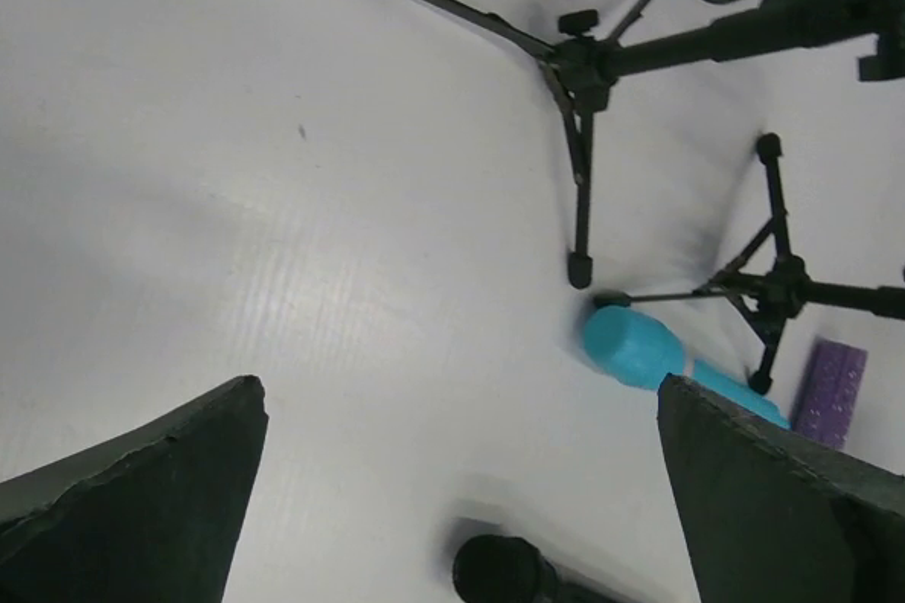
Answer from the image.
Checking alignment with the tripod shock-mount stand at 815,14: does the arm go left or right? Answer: right
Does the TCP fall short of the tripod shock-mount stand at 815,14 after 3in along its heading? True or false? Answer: True.
